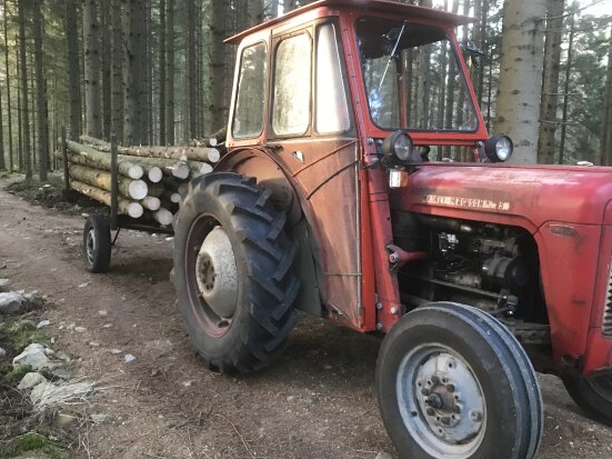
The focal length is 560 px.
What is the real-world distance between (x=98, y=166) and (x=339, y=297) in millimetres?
5490

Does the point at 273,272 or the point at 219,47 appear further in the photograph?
the point at 219,47

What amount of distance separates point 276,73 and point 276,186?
0.85 meters

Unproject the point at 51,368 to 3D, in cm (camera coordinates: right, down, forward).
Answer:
(-192, 105, 412)

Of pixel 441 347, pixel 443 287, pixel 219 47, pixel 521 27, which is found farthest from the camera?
pixel 219 47

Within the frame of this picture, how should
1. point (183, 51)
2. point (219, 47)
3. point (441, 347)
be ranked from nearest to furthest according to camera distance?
point (441, 347) → point (219, 47) → point (183, 51)

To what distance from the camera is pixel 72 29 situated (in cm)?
1780

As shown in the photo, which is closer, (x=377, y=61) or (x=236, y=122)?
(x=377, y=61)

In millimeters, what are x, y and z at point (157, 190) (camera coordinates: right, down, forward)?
(-1862, -484, 6934)

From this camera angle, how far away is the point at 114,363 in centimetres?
436

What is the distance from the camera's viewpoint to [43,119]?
18.5m

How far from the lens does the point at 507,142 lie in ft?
13.7

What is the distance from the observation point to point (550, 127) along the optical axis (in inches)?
490

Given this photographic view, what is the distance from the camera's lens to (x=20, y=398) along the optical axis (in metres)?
3.64

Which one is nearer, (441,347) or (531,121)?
(441,347)

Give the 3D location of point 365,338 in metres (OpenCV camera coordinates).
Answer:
(0.53, 0.96, 4.91)

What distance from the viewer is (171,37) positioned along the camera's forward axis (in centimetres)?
2006

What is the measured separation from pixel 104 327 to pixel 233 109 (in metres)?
2.35

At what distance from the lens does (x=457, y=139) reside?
13.6 ft

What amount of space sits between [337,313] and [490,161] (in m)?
1.64

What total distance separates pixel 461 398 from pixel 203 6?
28841 mm

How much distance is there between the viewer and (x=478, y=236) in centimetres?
337

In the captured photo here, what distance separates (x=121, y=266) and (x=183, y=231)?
3.21 meters
